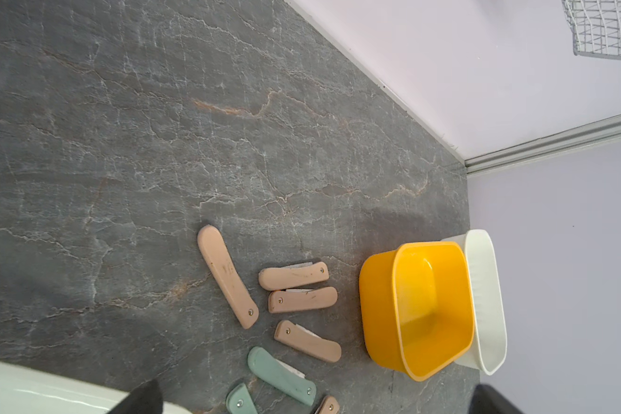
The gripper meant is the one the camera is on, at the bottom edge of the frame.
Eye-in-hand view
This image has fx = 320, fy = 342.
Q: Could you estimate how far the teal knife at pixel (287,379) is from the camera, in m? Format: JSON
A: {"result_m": 0.327}
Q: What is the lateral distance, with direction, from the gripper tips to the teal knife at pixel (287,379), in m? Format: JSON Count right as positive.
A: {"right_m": -0.018}
